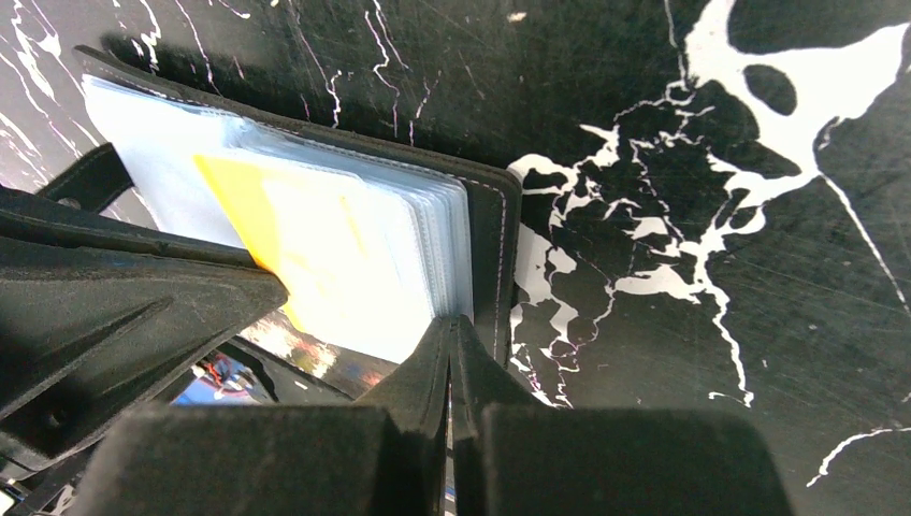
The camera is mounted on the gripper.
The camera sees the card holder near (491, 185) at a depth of one hundred eight millimetres.
